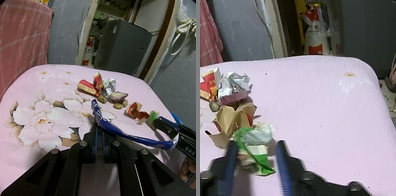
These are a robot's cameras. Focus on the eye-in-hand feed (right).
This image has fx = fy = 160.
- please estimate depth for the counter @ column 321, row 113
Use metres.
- About 0.172 m.
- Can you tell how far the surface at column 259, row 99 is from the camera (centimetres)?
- The camera is 20.9 cm from the surface at column 259, row 99.
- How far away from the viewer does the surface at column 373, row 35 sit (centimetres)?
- That's 91.1 cm.
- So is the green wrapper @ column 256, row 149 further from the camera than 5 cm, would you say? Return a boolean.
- True
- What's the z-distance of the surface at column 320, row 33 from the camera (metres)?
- 1.456 m.
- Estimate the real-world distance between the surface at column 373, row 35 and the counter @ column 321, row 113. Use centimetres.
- Close to 97.8 cm.
